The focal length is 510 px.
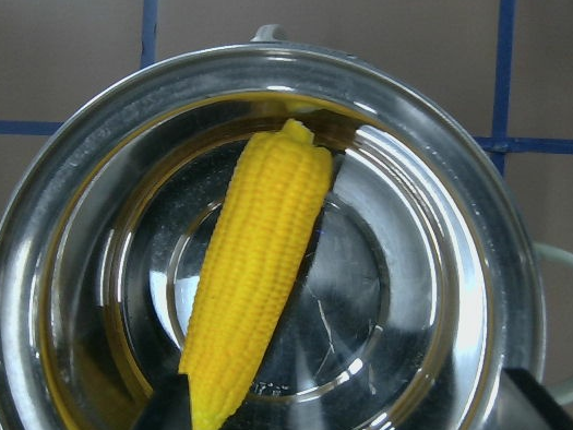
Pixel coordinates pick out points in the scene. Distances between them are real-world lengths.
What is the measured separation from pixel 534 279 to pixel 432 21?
206 millimetres

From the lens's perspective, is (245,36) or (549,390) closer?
(549,390)

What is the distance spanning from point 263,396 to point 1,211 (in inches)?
9.03

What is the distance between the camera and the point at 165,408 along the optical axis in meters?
0.126

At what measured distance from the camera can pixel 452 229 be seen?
0.822 ft

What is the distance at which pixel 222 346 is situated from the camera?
10.46 inches

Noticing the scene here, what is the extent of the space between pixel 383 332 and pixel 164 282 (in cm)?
13.7

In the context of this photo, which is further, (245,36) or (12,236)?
(245,36)

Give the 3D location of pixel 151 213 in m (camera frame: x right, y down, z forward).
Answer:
(-0.079, -0.001, 0.300)

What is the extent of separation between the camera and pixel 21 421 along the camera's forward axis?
0.756ft

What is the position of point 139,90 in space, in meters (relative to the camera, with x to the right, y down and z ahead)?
(-0.067, -0.057, 0.231)

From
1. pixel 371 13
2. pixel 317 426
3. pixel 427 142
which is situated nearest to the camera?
pixel 427 142

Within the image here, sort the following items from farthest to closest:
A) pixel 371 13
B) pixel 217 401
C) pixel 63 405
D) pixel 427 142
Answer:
pixel 371 13, pixel 217 401, pixel 63 405, pixel 427 142

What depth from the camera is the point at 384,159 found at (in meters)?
0.272

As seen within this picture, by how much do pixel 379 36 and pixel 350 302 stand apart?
0.184m

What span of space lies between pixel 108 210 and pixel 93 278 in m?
0.040

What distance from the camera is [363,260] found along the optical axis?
31.2 cm

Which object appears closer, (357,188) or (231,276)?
(231,276)

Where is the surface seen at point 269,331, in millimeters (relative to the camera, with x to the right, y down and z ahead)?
(-9, 63, 277)

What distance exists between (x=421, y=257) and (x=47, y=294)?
0.197 metres

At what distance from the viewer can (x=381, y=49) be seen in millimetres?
348

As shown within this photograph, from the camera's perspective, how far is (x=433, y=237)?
0.277 metres

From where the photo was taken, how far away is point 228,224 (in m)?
0.268
